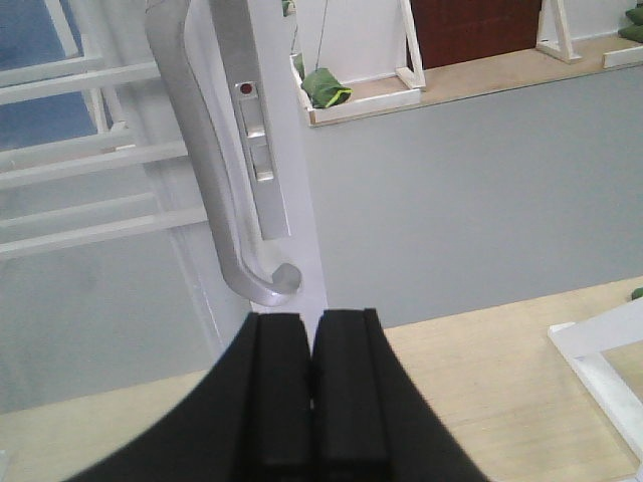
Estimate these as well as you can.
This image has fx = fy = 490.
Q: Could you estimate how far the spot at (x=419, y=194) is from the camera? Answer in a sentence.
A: It's about 205.9 cm away.
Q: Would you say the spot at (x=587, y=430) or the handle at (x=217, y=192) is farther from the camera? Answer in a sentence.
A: The spot at (x=587, y=430) lies farther out.
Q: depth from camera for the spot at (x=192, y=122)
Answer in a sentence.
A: It's about 34.4 cm away.
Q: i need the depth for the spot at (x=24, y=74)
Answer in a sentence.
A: It's 38.1 cm away.
